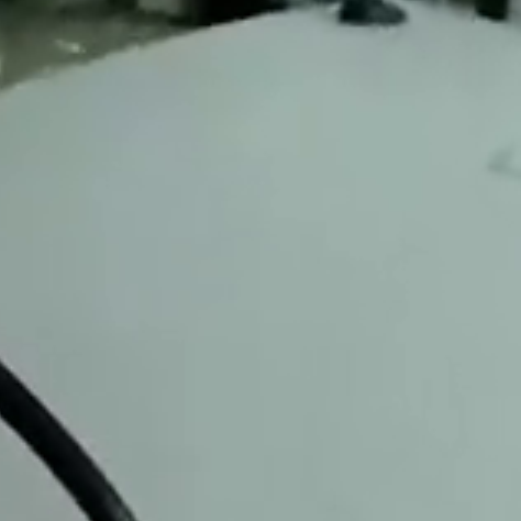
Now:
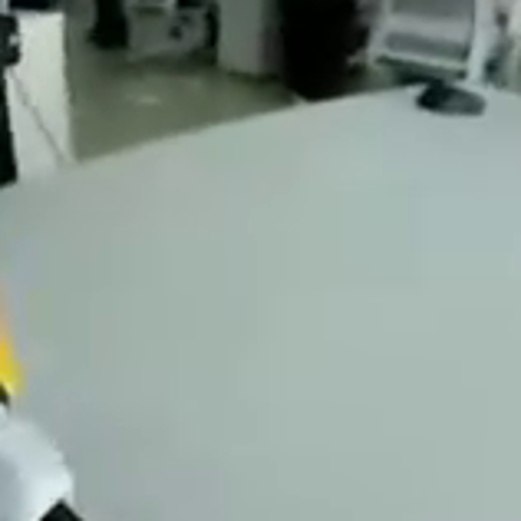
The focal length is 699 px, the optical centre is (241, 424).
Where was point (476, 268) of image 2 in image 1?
[406, 164]
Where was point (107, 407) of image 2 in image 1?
[35, 314]
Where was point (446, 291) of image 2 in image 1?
[377, 186]
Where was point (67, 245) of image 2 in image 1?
out of view
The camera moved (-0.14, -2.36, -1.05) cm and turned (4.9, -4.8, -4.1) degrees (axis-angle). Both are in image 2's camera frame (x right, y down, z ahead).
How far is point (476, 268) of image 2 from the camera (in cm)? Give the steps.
Same point in image 1: (406, 164)
Lens distortion: too large to triangulate
Depth ≈ 50.2 cm
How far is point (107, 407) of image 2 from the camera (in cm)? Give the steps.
Same point in image 1: (35, 314)
Lens distortion: too large to triangulate
Depth ≈ 36.4 cm
